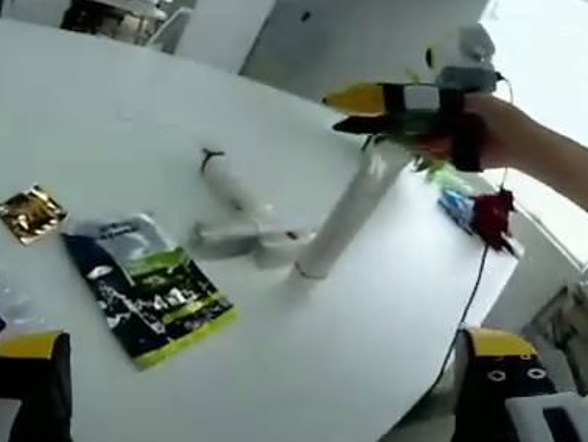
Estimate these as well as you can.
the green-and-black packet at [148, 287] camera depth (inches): 11
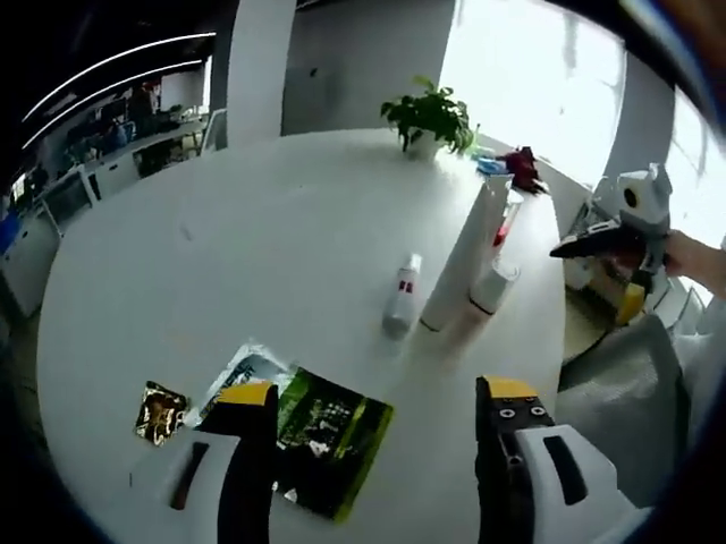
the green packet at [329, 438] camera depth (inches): 6
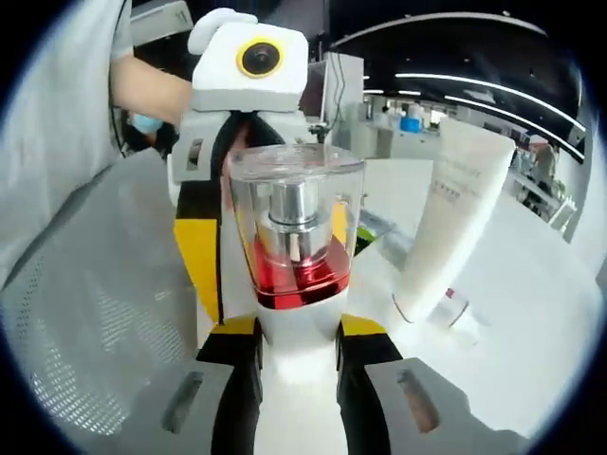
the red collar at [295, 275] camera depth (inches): 3
